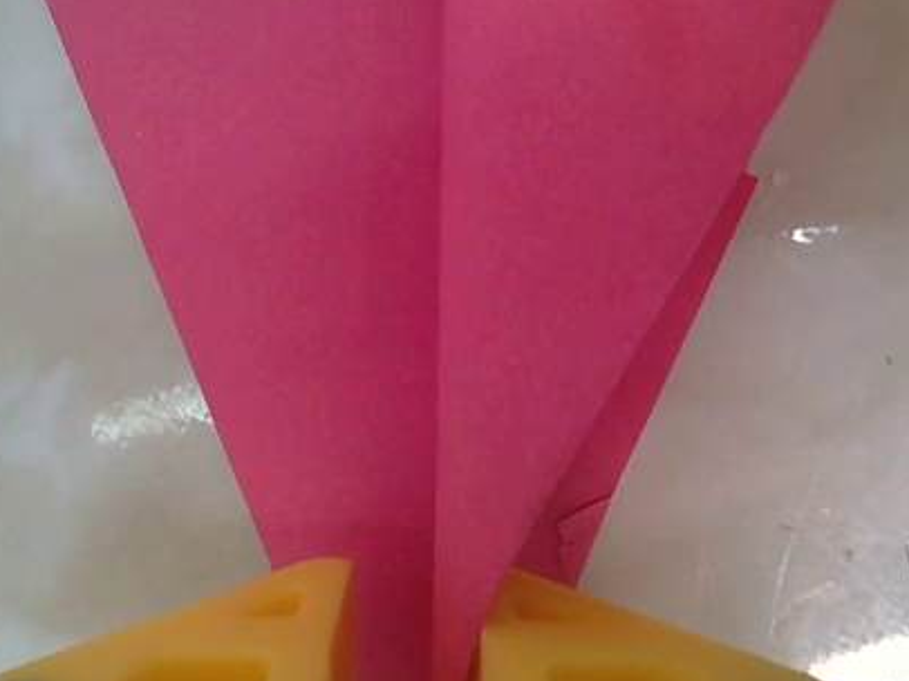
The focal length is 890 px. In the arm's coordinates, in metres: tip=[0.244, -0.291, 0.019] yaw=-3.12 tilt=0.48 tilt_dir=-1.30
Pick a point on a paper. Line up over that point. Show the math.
Paper: at (437, 142)
Spot straight below the gripper: (413, 586)
Gap right in the image: about 0.002 m
Gap up in the image: about 0.050 m
Image right, in the arm's axes = (cos(yaw), sin(yaw)) = (cos(-3.12), sin(-3.12)) = (-1.000, -0.022)
Image up, in the arm's axes = (-sin(yaw), cos(yaw)) = (0.022, -1.000)
Move = gap right * image right + gap up * image up = 0.002 * (-1.000, -0.022) + 0.050 * (0.022, -1.000) = (-0.001, -0.050) m
Goal = tip + move = (0.244, -0.291) + (-0.001, -0.050) = (0.243, -0.341) m
Length of the move = sqrt((-0.001)^2 + (-0.050)^2) = 0.050 m
Lined up before moving (within 0.02 m)? 0.050 >= 0.02, so no
